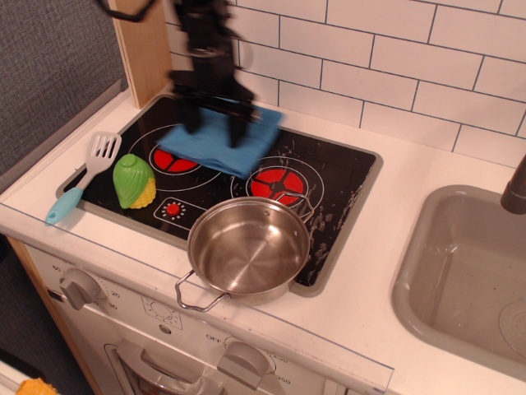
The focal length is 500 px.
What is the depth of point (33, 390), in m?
0.253
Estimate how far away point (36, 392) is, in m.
0.252
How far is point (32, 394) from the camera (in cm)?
25.1
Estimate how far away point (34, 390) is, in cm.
25.3
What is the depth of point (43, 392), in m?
0.252
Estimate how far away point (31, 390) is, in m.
0.253
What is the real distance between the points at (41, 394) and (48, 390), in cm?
0.3
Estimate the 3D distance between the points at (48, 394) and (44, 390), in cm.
0.3
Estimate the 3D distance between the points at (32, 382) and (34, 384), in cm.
0.2
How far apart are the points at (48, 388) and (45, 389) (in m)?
0.002
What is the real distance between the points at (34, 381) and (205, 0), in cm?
32.0
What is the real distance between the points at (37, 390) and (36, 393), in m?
0.002
